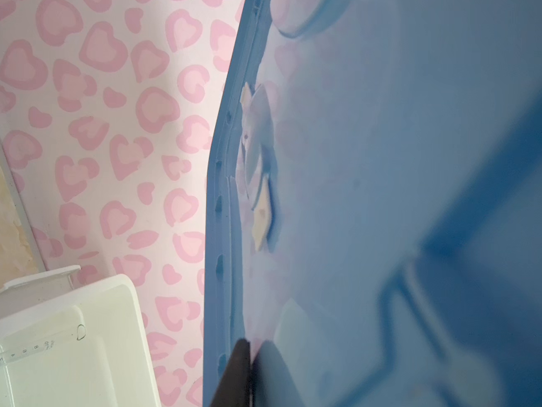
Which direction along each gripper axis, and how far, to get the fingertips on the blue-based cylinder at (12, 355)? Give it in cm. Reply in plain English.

Your fingertips get to the blue-based cylinder at (12, 355) if you move the hand 32.3 cm to the left, 24.4 cm down and 17.4 cm forward.

